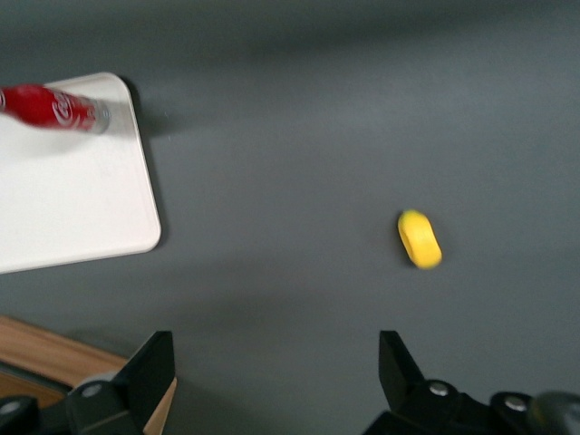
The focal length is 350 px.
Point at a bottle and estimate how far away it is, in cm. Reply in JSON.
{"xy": [34, 104], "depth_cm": 38.8}
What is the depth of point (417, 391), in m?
0.094
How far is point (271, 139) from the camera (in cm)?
50.6
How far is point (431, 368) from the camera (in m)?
0.550
